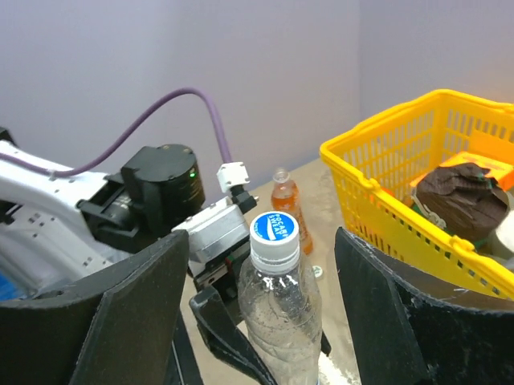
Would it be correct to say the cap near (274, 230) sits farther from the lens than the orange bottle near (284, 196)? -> No
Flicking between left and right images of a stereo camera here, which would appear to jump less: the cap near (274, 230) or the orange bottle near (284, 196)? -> The orange bottle
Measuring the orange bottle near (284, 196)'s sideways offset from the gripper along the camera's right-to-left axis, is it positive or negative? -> Negative
